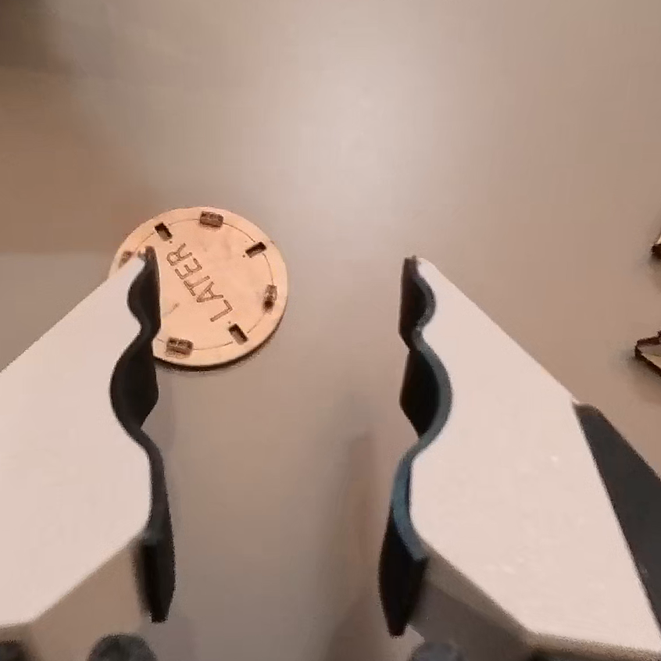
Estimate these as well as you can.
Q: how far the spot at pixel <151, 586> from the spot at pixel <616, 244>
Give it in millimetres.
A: 194 millimeters
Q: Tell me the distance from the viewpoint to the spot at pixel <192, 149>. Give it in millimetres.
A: 206 millimeters
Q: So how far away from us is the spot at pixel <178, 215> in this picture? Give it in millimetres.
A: 192 millimeters
